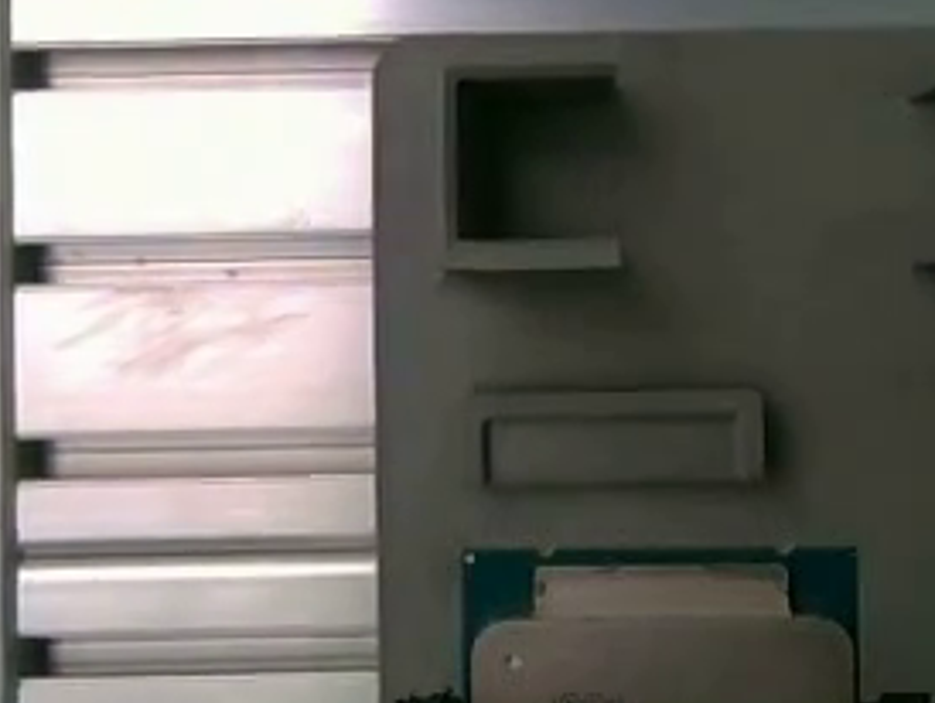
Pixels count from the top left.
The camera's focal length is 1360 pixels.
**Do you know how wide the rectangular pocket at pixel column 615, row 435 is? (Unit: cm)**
1.8 cm

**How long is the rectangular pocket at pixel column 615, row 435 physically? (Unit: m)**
0.054 m

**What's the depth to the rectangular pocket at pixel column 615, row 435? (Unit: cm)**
25.8 cm

